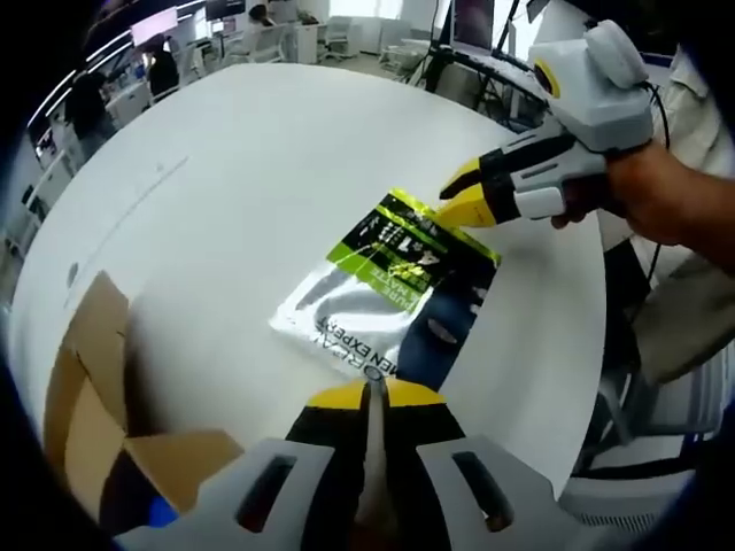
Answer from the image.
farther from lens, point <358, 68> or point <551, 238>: point <358, 68>
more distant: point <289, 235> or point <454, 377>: point <289, 235>
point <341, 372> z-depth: 14 centimetres
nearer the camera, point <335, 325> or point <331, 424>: point <331, 424>
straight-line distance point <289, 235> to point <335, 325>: 8 centimetres
